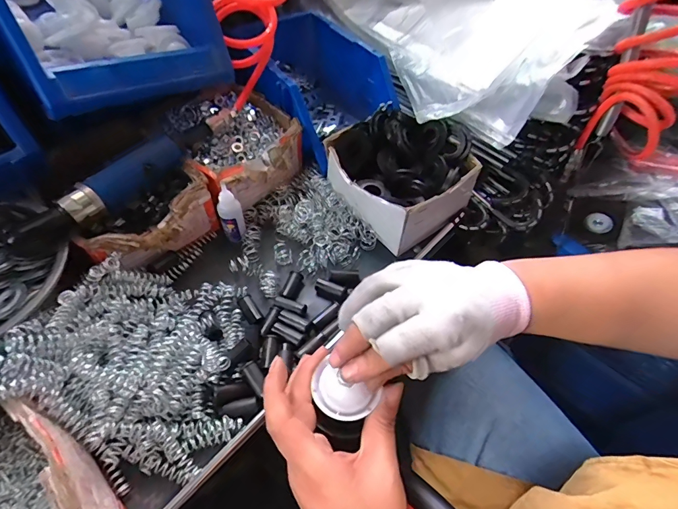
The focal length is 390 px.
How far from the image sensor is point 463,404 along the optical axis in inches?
18.74

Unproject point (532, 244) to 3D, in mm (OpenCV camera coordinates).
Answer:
(295, -16, 593)

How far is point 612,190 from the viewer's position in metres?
0.55

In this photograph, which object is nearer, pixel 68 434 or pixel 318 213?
pixel 68 434

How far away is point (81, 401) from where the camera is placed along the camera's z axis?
0.984ft

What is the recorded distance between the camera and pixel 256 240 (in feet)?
1.47

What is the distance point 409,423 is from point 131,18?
0.63 meters

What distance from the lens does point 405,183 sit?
44.6 centimetres

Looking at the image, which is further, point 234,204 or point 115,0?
point 115,0

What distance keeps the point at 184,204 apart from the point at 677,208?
626 mm

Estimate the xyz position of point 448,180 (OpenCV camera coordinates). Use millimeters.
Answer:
(119, -80, 422)

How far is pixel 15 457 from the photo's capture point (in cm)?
28.3

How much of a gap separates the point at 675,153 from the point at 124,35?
0.75m

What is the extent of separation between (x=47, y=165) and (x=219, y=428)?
1.028 ft

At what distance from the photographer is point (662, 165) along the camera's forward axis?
0.54m

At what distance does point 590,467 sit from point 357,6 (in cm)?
69.9

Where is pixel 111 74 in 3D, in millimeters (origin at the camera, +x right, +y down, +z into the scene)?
(-217, -171, 369)

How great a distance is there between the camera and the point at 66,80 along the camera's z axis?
0.35 m

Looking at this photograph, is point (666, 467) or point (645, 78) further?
point (645, 78)

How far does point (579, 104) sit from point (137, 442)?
54.0 centimetres

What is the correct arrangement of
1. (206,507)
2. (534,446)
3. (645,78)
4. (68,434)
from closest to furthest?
1. (68,434)
2. (645,78)
3. (534,446)
4. (206,507)

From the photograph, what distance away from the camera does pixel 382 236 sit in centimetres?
45.2

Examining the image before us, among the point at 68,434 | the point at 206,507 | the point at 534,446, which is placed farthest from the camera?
the point at 206,507
